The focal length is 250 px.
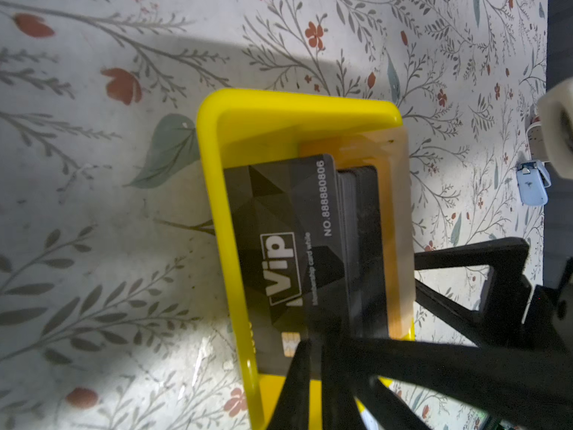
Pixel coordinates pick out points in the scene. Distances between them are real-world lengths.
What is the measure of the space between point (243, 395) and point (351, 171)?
0.115 m

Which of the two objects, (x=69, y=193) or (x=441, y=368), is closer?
(x=441, y=368)

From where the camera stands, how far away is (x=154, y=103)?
10.3cm

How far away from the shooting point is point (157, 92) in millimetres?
103

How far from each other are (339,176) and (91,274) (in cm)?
9.4

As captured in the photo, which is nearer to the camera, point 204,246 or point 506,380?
point 506,380

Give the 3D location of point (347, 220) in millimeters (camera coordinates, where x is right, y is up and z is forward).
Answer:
(24, -2, 96)

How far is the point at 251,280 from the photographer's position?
108 millimetres

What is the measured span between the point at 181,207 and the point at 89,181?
0.030 metres

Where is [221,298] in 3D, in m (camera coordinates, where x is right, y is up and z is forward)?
(-0.029, -0.036, 0.121)

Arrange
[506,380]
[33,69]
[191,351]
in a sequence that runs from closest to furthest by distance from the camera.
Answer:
[506,380]
[33,69]
[191,351]

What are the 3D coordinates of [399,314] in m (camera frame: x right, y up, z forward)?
(0.056, -0.046, 0.118)

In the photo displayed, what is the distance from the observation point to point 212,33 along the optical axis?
11.1 centimetres

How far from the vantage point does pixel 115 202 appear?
9.9 centimetres

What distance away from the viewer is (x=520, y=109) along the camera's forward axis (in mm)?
306

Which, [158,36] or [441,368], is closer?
[441,368]

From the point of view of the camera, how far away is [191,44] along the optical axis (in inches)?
4.22

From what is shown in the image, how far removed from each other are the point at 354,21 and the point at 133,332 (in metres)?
0.189

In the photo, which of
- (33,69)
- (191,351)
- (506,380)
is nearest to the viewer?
(506,380)

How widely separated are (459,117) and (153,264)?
0.883 feet

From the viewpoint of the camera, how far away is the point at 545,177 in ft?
0.996

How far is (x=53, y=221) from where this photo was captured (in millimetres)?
92

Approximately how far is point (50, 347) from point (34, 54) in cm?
8.8
